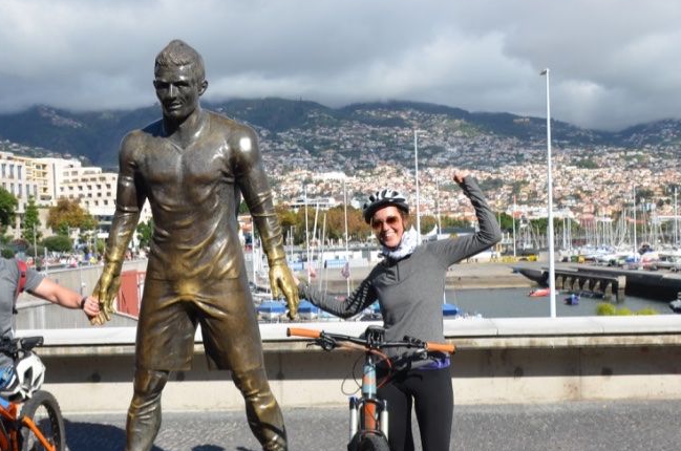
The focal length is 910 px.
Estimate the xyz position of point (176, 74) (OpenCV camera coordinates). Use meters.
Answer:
(-0.90, -0.83, 5.01)

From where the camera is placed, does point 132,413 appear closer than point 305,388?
Yes

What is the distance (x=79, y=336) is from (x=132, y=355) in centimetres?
56

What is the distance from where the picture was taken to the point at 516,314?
56842mm

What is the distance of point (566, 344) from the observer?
8711 millimetres

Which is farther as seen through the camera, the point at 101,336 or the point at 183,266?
the point at 101,336

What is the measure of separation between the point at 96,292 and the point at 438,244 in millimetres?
1966

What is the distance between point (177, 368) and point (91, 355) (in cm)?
392

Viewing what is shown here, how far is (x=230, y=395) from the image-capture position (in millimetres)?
9002

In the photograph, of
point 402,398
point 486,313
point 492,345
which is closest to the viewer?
point 402,398

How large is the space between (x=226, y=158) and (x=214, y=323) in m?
0.94

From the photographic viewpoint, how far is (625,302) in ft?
215

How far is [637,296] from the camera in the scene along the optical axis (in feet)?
230

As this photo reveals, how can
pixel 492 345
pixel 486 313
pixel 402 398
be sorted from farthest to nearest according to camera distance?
pixel 486 313 → pixel 492 345 → pixel 402 398

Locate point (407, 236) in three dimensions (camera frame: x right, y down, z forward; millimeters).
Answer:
(365, 62, 4983)

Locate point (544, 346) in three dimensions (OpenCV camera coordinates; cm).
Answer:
(195, 117, 877)

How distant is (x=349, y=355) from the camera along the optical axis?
29.5 ft

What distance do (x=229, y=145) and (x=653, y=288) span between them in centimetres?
6905

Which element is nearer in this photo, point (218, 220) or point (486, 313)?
point (218, 220)

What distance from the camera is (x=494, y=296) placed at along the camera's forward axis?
71.4 m

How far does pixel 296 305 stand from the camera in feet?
17.9

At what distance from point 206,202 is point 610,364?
5342 millimetres

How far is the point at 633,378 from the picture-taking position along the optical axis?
352 inches
